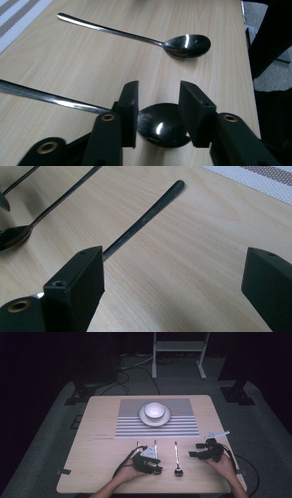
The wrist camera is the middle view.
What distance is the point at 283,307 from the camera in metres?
0.07

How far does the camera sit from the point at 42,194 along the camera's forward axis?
0.782 ft

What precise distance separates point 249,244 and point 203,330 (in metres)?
0.06

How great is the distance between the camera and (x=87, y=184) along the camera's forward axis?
0.22 metres

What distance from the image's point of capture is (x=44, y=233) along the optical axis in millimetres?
206

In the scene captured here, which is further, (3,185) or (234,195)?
(3,185)

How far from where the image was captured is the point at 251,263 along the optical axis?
0.09 m

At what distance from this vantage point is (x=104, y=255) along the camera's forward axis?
0.17 meters

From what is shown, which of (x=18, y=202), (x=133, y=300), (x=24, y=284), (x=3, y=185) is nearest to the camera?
(x=133, y=300)

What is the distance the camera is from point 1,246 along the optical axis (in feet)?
0.64

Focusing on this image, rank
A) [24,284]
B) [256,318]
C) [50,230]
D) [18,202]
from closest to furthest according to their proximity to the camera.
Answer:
1. [256,318]
2. [24,284]
3. [50,230]
4. [18,202]

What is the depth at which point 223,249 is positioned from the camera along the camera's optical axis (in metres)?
0.14

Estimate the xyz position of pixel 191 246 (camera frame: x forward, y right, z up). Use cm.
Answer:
(14.9, 3.2, 0.2)

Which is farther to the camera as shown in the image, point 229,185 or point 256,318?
point 229,185

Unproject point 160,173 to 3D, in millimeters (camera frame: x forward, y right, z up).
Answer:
(192, 13, 71)

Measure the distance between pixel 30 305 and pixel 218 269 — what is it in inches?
4.29

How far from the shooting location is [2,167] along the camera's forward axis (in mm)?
302

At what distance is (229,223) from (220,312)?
0.06 m

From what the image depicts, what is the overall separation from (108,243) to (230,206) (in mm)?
100

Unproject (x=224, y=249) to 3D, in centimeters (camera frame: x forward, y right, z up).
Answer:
(13.9, 5.3, -0.1)

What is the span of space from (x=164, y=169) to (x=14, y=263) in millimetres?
168

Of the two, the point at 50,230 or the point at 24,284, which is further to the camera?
the point at 50,230

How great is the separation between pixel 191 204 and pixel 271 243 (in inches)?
2.54
